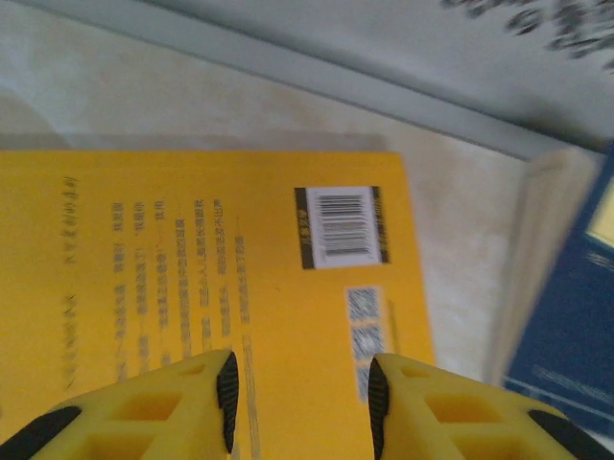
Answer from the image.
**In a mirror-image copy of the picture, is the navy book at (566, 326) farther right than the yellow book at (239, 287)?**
No.

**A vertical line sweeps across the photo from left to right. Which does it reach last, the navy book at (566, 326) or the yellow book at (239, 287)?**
The navy book.

